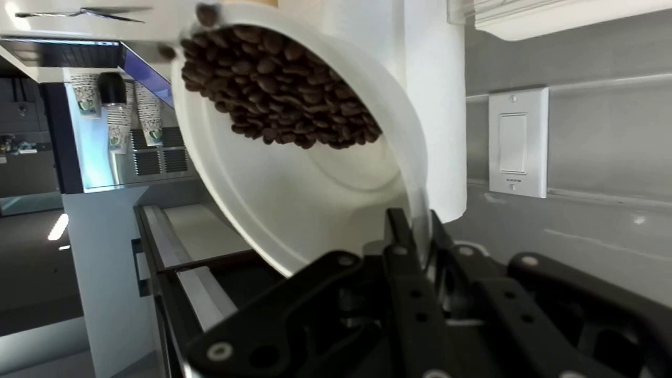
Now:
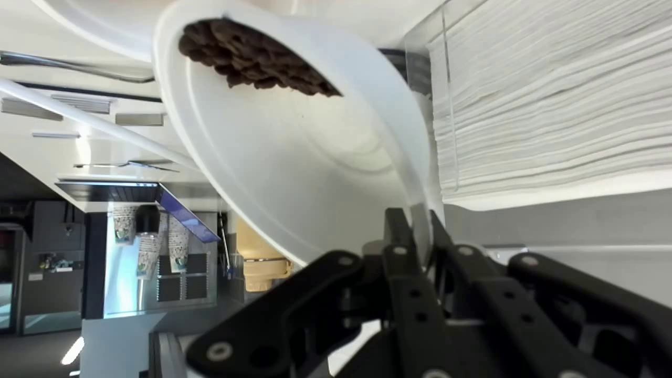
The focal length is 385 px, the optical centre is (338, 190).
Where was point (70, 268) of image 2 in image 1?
[34, 149]
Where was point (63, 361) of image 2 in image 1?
[50, 237]
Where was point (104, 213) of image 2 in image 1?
[60, 83]
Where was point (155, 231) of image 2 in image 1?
[123, 102]
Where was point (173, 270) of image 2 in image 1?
[149, 143]
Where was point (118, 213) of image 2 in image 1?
[77, 82]
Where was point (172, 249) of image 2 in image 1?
[145, 121]
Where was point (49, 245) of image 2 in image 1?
[4, 126]
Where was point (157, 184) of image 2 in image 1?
[119, 42]
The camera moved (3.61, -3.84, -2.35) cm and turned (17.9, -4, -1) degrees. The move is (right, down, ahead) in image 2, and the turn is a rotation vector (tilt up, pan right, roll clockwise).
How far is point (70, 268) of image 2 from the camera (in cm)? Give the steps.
Match in image 1: (34, 149)
Lens distortion: small
Without the rotation = (34, 149) rotated by (-17.9, 4, 1) degrees = (71, 265)
Parallax in y = 265 − 268 = -3 px, too small to triangulate
Depth ≈ 536.2 cm
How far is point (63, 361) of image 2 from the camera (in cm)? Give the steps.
Match in image 1: (50, 237)
Lens distortion: small
Without the rotation = (50, 237) rotated by (-17.9, 4, 1) degrees = (65, 357)
Parallax in y = 357 − 361 = -4 px, too small to triangulate
Depth ≈ 464.6 cm
